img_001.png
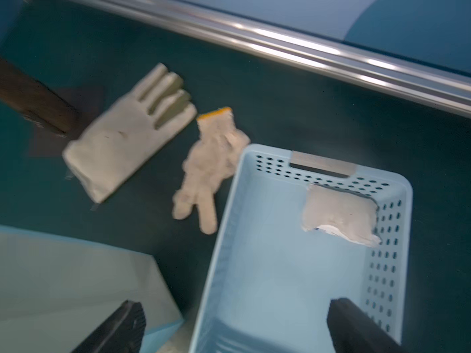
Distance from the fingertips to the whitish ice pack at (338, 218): 276 millimeters.
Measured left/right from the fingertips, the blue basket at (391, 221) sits 207 millimeters to the right.
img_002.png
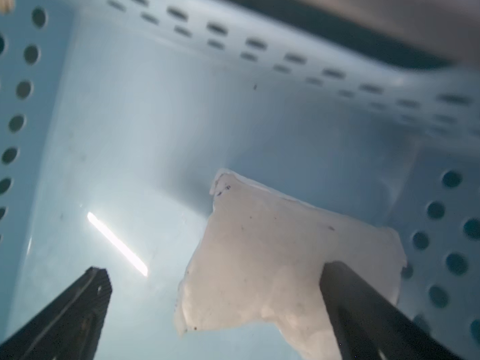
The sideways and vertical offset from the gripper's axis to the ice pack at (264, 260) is 22 millimeters to the right and 9 millimeters up.
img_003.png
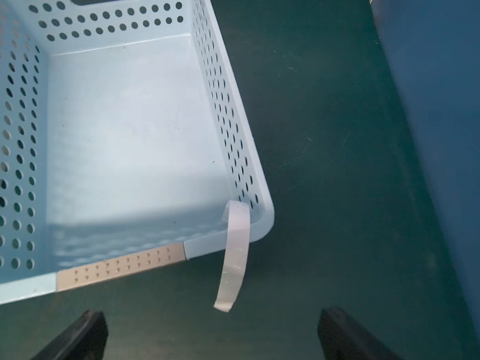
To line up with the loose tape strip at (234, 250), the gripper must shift right.
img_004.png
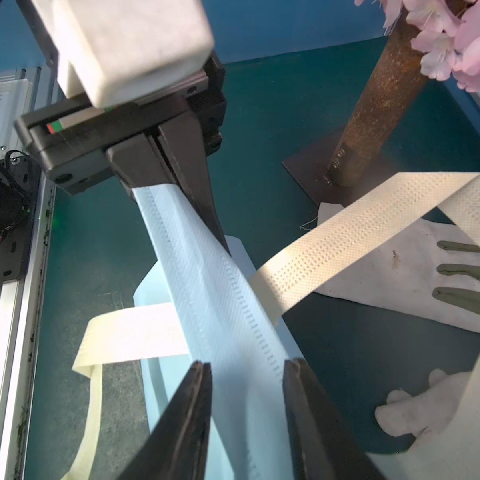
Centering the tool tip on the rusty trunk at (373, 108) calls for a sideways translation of 142 millimeters to the right.
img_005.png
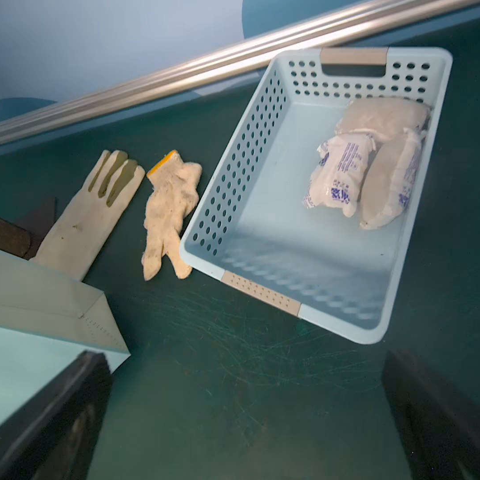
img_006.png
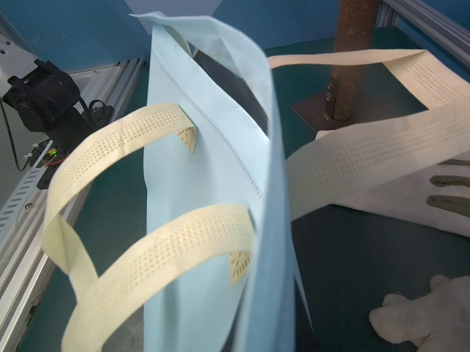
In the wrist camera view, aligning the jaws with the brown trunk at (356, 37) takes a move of 130 millimeters to the right and 64 millimeters up.
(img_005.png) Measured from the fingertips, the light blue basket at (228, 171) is 300 millimeters away.
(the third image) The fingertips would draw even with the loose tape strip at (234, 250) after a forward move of 63 millimeters.
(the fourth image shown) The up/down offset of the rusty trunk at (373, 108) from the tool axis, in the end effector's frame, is 62 millimeters up.
